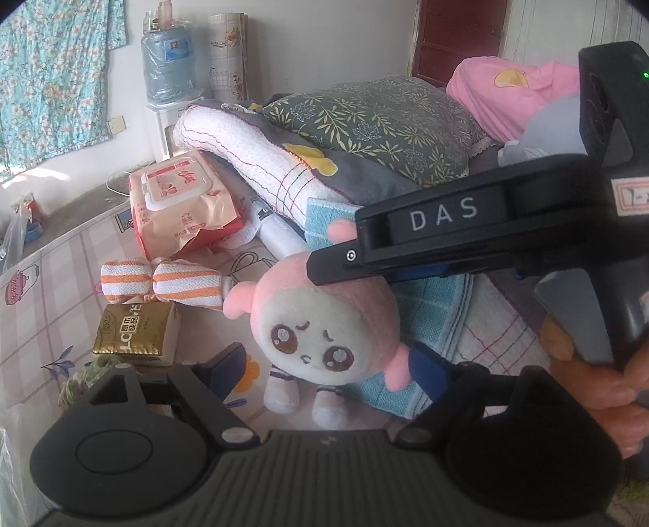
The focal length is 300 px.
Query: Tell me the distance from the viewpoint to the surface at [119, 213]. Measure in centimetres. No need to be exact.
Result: Approx. 36 centimetres
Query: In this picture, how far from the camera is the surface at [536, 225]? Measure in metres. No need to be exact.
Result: Approx. 0.07 metres
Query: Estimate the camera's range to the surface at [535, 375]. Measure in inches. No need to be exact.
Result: Approx. 3 inches
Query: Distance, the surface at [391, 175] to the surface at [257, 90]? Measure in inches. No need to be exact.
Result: Approx. 67 inches
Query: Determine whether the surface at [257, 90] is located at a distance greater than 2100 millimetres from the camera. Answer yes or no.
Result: No
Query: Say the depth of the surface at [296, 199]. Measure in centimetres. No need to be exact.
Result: Approx. 27 centimetres
